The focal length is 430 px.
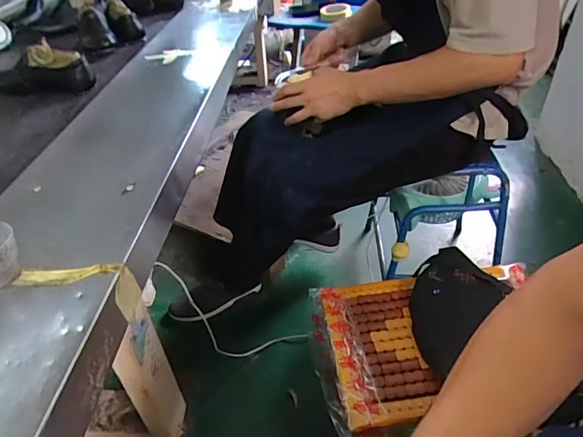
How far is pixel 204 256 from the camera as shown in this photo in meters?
1.349

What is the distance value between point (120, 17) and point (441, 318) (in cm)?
112.8

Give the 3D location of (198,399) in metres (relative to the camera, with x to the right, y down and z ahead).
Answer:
(-0.220, 0.431, 1.032)

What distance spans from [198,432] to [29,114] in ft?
2.522

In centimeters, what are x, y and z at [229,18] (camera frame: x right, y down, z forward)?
(-18.0, -58.1, 125.9)

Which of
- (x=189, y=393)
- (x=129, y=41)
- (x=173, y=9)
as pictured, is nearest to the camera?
(x=189, y=393)

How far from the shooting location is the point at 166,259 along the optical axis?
1.419 m

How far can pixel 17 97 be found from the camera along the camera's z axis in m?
0.944

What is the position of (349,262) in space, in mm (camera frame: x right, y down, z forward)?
(172, 131, 1300)

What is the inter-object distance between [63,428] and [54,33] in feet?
4.253

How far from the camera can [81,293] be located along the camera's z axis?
17.08 inches

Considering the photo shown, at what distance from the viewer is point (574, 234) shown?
1.384 meters

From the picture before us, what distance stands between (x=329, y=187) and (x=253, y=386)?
526 millimetres

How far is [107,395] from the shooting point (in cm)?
95.9

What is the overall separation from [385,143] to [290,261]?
627 mm

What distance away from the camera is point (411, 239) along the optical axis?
1339 mm

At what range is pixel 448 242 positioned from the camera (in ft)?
4.492

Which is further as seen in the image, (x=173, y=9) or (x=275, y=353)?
(x=173, y=9)

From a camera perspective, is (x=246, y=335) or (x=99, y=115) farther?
(x=246, y=335)

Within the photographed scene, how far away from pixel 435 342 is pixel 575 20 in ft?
4.116

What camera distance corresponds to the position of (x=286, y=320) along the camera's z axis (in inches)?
49.40

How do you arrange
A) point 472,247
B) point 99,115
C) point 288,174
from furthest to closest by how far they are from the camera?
point 472,247 > point 288,174 > point 99,115

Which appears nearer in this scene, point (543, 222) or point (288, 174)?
point (288, 174)
